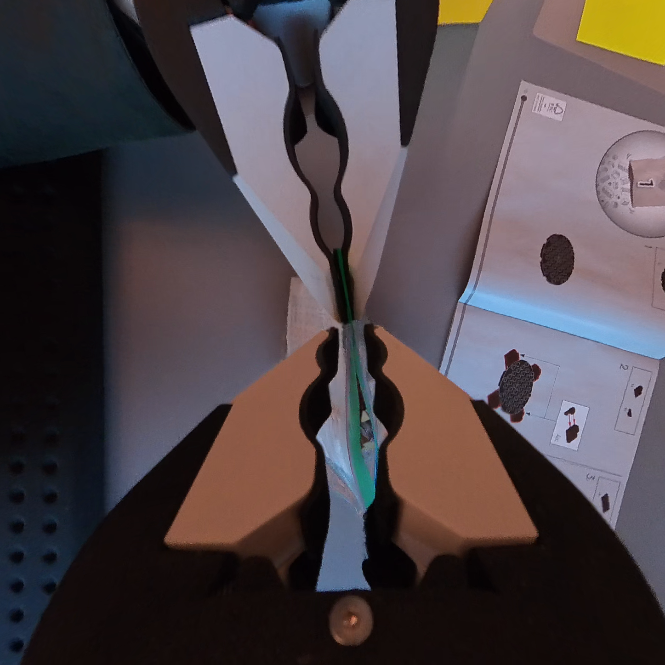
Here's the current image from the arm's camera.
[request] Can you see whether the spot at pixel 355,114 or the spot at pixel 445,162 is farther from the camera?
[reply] spot at pixel 445,162
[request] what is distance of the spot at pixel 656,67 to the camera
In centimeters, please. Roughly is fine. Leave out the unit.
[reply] 31
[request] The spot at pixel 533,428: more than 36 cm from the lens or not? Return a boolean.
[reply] false
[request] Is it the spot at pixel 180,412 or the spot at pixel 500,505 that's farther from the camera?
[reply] spot at pixel 180,412
